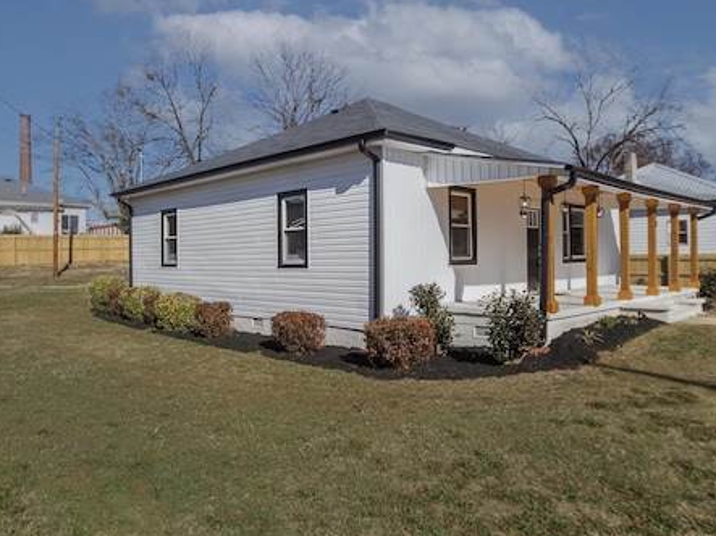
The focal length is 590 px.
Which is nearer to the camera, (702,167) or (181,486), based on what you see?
(181,486)

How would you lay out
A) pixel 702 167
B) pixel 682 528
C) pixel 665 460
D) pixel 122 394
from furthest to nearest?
pixel 702 167
pixel 122 394
pixel 665 460
pixel 682 528

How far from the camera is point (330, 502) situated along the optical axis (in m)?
3.68

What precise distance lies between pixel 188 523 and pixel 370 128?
22.8ft

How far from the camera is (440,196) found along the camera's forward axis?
9660mm

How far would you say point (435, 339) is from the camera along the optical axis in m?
8.52

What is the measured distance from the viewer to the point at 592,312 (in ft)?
31.5

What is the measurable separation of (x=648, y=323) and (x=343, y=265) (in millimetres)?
5605

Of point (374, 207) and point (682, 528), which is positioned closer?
point (682, 528)

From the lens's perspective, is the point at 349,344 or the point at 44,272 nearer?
the point at 349,344

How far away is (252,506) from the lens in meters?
3.62

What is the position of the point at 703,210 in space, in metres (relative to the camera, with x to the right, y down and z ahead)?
(11.25, -1.88, 19.16)

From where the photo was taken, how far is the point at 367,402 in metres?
6.19

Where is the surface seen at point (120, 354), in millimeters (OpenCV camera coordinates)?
(-3779, 1370, 9307)

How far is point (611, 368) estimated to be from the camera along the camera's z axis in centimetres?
747

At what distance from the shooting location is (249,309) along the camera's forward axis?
11.4 m

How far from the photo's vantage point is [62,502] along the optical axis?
11.9ft

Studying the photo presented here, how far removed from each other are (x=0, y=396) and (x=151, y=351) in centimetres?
324

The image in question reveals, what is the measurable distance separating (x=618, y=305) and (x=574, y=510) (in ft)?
25.8

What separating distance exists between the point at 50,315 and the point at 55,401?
9677 mm

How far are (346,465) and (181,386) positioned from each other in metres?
3.37

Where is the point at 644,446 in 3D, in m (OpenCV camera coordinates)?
(2.25, 1.41, 4.69)

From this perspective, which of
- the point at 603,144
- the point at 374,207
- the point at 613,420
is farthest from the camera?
the point at 603,144
